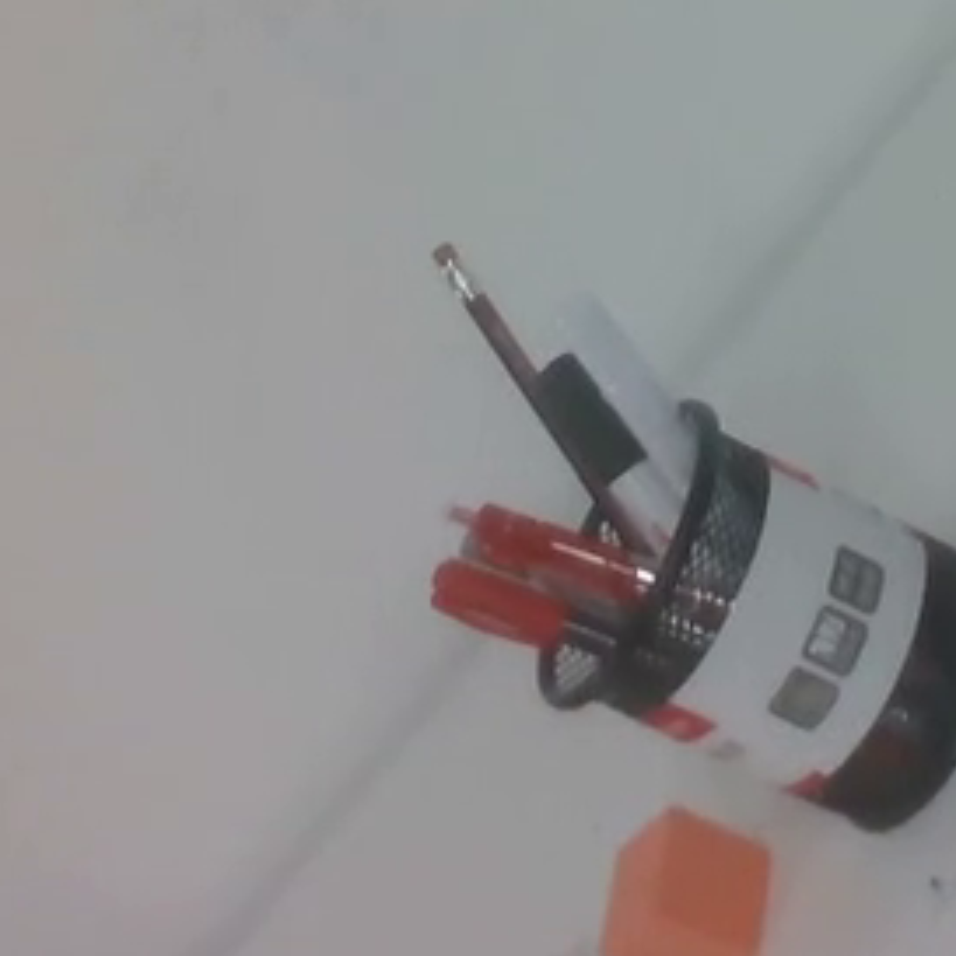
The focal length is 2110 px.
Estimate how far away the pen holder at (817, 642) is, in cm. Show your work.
Real size ≈ 7.7 cm
Opposite edges: (722, 757), (860, 506)
Apparent size = √((860 - 722)² + (757 - 506)²) = 286 px
Distance from the camera = focal length × real size / apparent size = 2110 × 7.7 / 286 = 56.8 cm
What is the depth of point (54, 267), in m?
0.917
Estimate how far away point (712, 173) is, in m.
0.906
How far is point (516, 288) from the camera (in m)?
0.928
